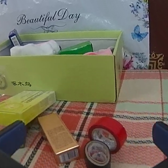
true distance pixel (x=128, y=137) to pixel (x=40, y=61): 0.188 m
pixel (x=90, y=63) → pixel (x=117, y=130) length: 0.122 m
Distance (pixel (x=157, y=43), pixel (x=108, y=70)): 0.189 m
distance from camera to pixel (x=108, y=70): 0.310 m
